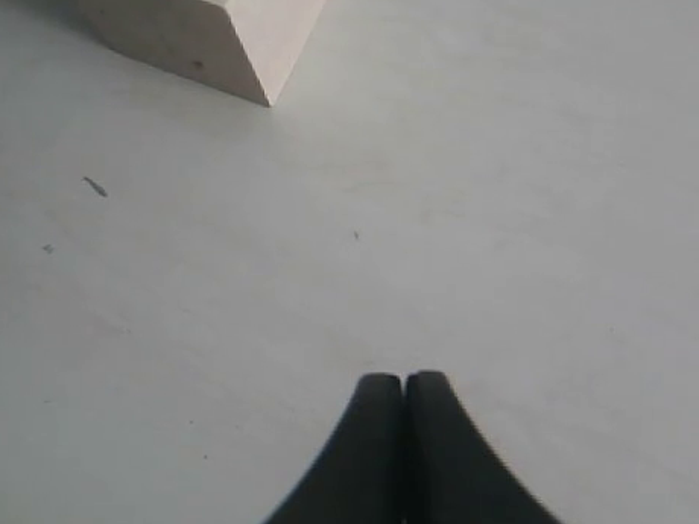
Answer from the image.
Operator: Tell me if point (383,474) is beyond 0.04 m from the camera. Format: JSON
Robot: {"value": true}
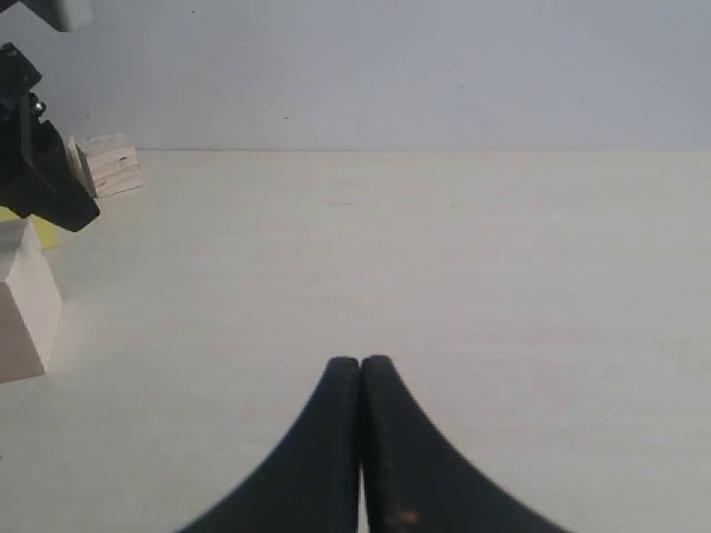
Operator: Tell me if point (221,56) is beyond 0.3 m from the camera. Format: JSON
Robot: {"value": true}
